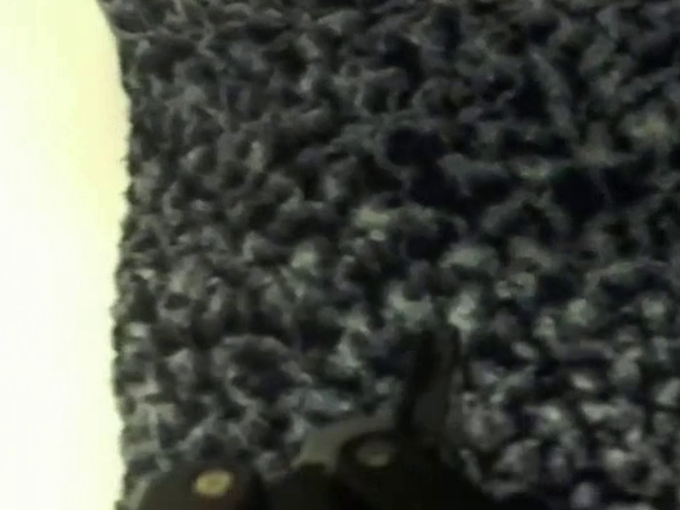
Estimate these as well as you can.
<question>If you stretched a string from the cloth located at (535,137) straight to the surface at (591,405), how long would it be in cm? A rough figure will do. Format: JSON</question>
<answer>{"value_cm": 6}</answer>
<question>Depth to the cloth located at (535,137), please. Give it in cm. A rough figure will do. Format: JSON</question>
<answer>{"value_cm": 19}</answer>
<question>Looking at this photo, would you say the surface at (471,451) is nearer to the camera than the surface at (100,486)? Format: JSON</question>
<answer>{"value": true}</answer>
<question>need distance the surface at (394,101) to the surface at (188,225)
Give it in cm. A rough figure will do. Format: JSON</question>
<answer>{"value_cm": 6}</answer>
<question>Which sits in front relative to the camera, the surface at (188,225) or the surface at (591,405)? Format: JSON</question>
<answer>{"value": "surface at (591,405)"}</answer>
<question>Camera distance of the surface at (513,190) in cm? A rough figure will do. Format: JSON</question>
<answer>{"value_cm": 19}</answer>
